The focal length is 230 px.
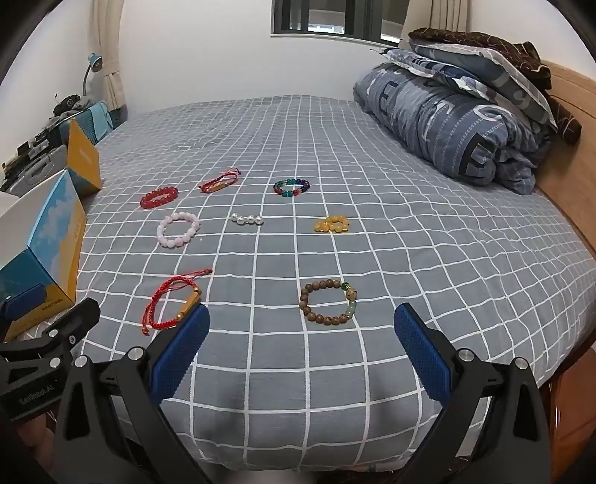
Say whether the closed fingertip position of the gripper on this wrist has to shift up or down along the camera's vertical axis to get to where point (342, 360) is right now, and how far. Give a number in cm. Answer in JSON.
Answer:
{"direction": "down", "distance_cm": 6.5}

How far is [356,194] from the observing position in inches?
15.60

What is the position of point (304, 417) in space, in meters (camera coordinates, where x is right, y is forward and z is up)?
(0.000, 0.139, -0.134)

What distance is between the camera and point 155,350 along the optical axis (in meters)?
0.065

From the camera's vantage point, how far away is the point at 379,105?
2.576 feet

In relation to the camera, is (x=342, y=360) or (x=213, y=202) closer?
(x=342, y=360)

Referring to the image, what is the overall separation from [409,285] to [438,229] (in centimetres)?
13.9

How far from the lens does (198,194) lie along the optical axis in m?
0.386

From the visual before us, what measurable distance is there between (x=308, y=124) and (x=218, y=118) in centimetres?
42.3

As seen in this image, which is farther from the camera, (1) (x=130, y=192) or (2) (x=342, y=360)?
(1) (x=130, y=192)

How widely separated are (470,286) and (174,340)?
0.310 meters

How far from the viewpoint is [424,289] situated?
0.244 metres

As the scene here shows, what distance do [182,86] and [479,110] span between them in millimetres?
1393

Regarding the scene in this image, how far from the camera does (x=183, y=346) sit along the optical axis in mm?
78

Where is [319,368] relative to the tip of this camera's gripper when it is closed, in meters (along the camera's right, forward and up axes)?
(0.012, 0.042, -0.069)

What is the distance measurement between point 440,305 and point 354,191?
0.841 feet

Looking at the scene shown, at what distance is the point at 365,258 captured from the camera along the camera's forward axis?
0.919ft

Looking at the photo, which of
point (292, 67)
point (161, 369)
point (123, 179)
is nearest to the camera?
point (161, 369)

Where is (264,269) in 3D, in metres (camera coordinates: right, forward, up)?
(-0.046, 0.261, -0.031)

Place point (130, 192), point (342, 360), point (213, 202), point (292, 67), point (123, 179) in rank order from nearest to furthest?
1. point (342, 360)
2. point (213, 202)
3. point (130, 192)
4. point (123, 179)
5. point (292, 67)

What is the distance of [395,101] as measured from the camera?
0.662 m

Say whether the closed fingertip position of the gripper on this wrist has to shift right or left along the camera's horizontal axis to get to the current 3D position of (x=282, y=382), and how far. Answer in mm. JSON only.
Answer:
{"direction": "left", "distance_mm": 19}

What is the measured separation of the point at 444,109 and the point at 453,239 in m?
0.406

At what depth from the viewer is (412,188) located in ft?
1.380

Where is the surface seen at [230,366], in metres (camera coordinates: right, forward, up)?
(-0.063, 0.168, -0.105)

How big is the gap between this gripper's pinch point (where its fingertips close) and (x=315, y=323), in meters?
0.090

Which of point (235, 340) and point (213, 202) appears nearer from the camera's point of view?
point (235, 340)
